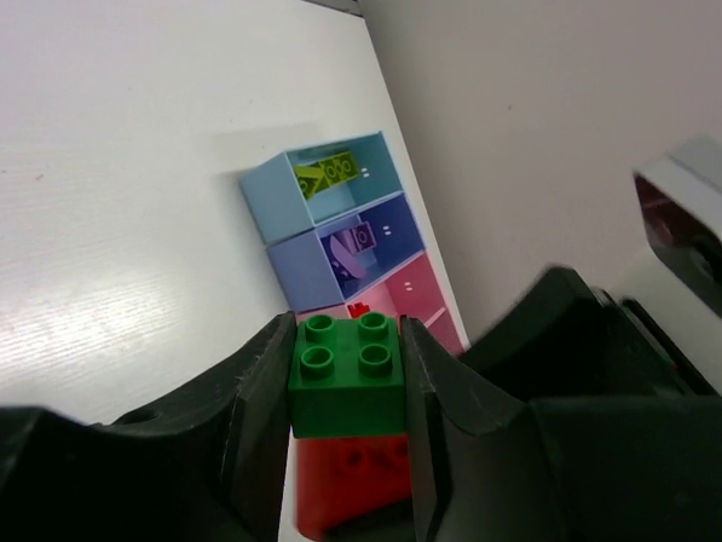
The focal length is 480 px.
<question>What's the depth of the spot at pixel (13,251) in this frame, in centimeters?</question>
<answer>around 31.5 cm</answer>
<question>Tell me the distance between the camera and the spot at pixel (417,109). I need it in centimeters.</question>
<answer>around 75.9 cm</answer>
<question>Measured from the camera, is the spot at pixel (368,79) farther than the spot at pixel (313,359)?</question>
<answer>yes</answer>
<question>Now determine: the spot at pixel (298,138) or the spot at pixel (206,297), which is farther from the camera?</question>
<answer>the spot at pixel (298,138)</answer>
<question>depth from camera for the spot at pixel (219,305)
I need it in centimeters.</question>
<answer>around 42.3 cm</answer>
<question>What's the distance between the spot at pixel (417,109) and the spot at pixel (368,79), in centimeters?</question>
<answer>around 11.0 cm</answer>
